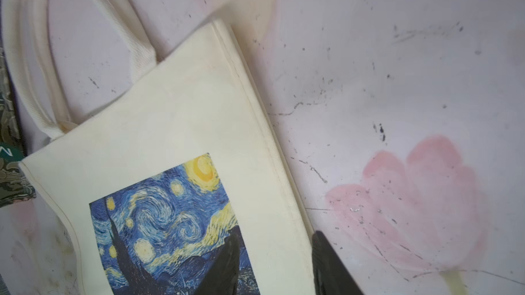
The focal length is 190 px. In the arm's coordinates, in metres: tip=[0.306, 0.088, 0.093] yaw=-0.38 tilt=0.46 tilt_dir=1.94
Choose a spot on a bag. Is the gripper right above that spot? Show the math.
Bag: at (179, 108)
Going straight down, the gripper lands at: (304, 181)
Gap right in the image ≈ -0.122 m
Gap up in the image ≈ 0.060 m
Image right, in the arm's axes = (cos(yaw), sin(yaw)) = (cos(-0.38), sin(-0.38)) = (0.929, -0.371)
Image up, in the arm's axes = (-sin(yaw), cos(yaw)) = (0.371, 0.929)
Move = gap right × image right + gap up × image up = -0.122 × (0.929, -0.371) + 0.060 × (0.371, 0.929) = (-0.091, 0.101) m
Target = tip + move = (0.306, 0.088) + (-0.091, 0.101) = (0.215, 0.189) m
Length of the move = √((-0.091)² + 0.101²) = 0.136 m
Lined up (within 0.02 m)? 0.136 ≥ 0.02, so no
